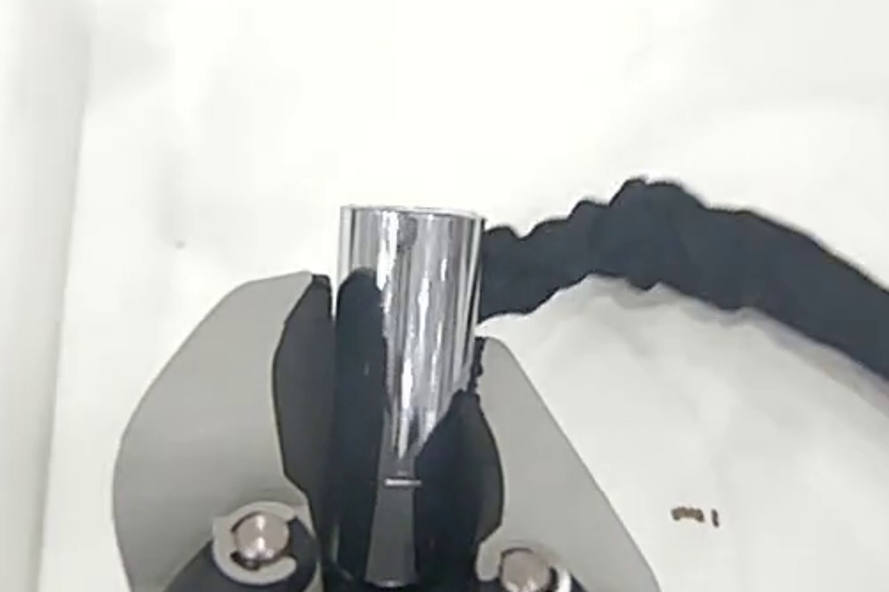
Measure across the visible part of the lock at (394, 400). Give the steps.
Real span: about 4.7 cm
Endpoints: (378, 581), (413, 209)
Span in pixels = sqrt((413 - 378)^2 + (581 - 209)^2) = 374 px
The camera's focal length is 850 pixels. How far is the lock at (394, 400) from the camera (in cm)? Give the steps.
Depth = focal length * real span / span in pixels = 850 * 4.7 / 374 = 10.7 cm
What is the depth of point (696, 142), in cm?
26.7
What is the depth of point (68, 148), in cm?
27.7
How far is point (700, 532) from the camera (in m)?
0.219
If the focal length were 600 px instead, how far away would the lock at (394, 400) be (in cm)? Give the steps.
Depth = focal length * real span / span in pixels = 600 * 4.7 / 374 = 7.5 cm
